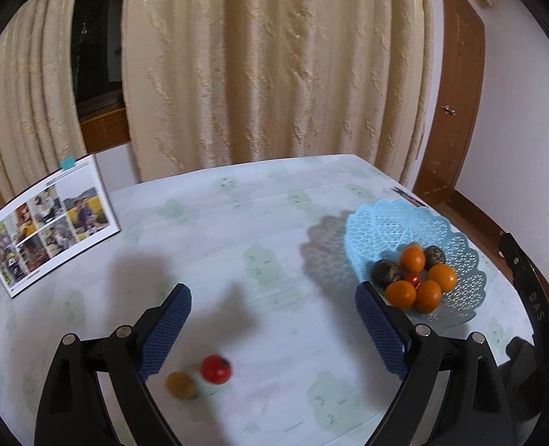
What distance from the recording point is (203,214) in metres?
0.355

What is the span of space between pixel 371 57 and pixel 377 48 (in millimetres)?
51

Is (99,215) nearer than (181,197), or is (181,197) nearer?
(99,215)

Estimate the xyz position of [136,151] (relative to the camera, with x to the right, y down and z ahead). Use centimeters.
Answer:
(-36.8, -19.2, 48.9)

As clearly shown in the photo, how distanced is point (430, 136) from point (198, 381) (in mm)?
1678

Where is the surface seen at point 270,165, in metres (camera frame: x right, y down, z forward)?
(-0.009, -0.124, 0.472)

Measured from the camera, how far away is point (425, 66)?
24.07 inches

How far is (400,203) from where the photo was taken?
0.307 metres

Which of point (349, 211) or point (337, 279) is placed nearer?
point (337, 279)

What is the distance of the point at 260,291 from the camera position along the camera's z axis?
24.7cm

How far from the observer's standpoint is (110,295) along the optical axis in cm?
21.9

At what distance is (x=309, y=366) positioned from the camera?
0.583ft

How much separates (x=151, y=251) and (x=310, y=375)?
262mm

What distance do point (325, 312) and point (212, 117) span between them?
51.8 centimetres

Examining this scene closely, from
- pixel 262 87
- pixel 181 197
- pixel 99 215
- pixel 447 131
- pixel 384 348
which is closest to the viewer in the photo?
pixel 384 348

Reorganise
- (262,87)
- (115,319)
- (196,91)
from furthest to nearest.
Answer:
(262,87)
(196,91)
(115,319)

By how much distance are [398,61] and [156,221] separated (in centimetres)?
101.0

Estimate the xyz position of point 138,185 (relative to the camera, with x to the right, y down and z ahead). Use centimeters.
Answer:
(-26.9, -7.5, 37.8)

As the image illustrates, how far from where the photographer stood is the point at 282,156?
0.738 meters

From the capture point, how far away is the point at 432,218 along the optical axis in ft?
0.951

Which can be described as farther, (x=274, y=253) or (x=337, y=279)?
(x=274, y=253)

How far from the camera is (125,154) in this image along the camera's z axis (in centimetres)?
56.9

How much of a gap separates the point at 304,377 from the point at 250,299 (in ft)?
0.346
